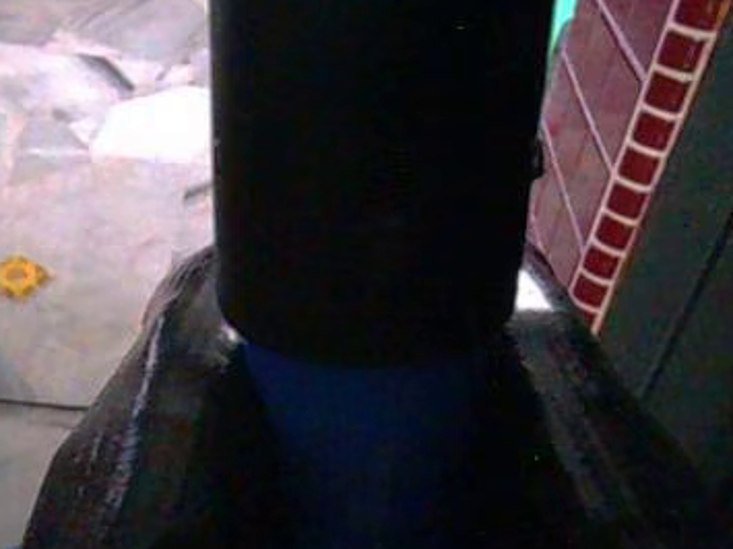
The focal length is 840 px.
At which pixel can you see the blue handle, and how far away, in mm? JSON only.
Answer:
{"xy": [360, 473], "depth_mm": 67}

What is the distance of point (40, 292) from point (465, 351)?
1094mm

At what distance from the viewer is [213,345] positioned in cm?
6.6

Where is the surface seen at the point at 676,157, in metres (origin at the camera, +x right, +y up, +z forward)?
(0.138, 0.053, 0.390)

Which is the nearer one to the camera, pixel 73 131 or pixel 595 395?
pixel 595 395

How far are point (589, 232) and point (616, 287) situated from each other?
3.2 centimetres

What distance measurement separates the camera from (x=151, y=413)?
0.060 m

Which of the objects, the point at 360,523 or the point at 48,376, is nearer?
the point at 360,523

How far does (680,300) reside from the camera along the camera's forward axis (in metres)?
0.421

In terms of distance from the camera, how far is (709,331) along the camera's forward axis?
0.421 meters

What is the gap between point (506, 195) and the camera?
6.1 cm

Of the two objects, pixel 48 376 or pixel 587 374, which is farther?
pixel 48 376

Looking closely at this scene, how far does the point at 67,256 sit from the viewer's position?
1.124 m

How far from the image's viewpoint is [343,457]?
2.60 inches

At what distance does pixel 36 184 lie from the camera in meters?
1.234

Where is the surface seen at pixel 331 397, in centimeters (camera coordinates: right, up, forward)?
(-0.3, -0.9, 6.3)

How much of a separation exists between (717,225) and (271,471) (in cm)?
36.5

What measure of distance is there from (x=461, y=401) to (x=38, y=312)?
106.2 cm
